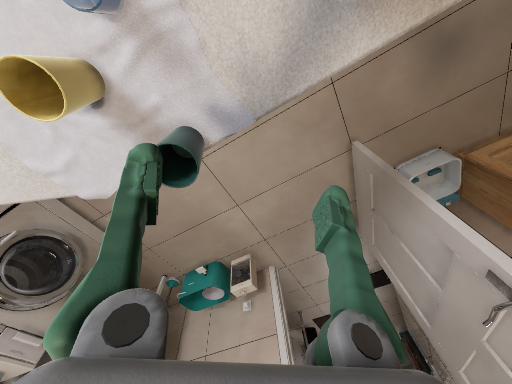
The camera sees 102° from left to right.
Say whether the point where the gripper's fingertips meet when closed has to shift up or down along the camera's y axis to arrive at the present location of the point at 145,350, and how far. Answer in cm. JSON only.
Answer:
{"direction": "down", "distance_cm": 3.9}

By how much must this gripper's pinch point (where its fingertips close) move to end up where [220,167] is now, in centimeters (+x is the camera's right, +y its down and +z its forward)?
(-23.3, -16.0, 126.8)

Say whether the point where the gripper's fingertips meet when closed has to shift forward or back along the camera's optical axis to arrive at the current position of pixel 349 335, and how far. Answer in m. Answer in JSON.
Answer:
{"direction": "back", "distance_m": 0.076}

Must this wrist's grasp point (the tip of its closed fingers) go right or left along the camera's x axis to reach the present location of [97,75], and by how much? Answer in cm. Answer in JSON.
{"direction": "left", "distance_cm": 23.4}

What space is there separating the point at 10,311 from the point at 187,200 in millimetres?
1021

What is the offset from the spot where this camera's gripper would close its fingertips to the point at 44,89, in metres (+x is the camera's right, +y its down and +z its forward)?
(-0.291, -0.139, 0.158)

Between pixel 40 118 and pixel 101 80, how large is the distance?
0.105m

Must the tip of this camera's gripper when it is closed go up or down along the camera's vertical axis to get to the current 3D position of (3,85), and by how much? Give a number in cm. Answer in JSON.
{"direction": "up", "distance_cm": 12.1}

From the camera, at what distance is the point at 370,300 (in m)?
0.075

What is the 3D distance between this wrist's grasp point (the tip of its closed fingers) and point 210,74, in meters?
0.278

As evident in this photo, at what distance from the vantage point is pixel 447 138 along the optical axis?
1388 millimetres

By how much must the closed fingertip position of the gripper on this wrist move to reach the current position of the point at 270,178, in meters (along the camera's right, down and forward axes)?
(0.110, -0.091, 1.341)

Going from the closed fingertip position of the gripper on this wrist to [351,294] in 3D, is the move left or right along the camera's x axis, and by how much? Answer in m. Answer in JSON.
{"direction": "right", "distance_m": 0.042}

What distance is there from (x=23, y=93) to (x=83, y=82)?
69 millimetres

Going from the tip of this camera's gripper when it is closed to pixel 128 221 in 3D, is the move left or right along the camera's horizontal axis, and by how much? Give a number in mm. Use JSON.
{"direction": "left", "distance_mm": 39}

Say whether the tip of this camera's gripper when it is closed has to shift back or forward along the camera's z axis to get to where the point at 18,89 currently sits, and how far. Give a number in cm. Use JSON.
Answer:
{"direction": "forward", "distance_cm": 12.6}

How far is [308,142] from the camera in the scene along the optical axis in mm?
1342

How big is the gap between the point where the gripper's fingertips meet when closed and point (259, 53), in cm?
28.1

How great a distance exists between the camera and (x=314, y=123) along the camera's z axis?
127.6cm

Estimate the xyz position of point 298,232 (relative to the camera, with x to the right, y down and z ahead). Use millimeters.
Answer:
(368, 350, 1800)
